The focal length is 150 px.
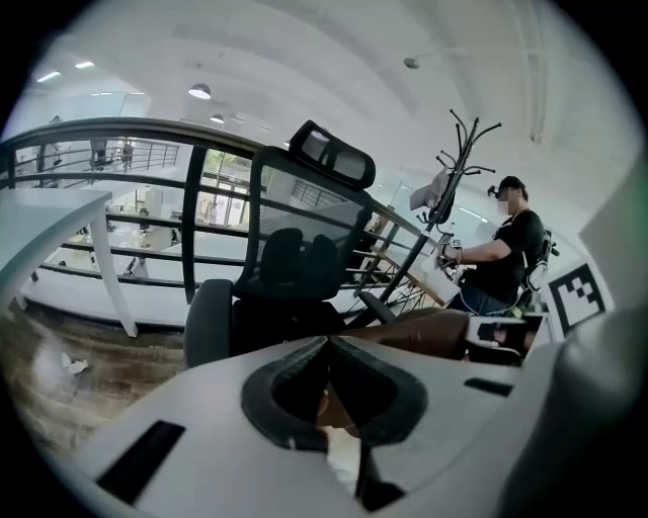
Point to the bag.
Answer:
(430, 329)

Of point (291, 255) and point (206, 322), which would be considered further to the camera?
point (291, 255)

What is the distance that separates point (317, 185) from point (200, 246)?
0.633 m

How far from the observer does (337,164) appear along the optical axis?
1.720 feet

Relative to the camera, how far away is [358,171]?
0.555 m

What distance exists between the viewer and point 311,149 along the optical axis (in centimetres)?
45.4

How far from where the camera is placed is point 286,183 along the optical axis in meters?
0.470

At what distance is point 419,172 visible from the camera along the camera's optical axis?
2674 mm

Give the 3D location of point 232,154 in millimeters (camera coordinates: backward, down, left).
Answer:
(-466, -402, 359)

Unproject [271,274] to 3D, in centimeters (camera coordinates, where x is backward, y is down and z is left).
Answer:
(-54.3, 5.9, 19.9)

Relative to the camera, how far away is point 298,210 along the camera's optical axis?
520 mm

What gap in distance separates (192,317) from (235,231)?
1.729ft

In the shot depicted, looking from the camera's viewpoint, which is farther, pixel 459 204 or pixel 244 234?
pixel 459 204

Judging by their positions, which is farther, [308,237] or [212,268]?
[212,268]

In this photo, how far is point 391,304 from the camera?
5.918 ft

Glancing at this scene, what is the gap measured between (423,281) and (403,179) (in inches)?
135.58

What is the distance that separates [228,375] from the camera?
0.050 meters

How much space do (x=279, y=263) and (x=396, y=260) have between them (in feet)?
2.404
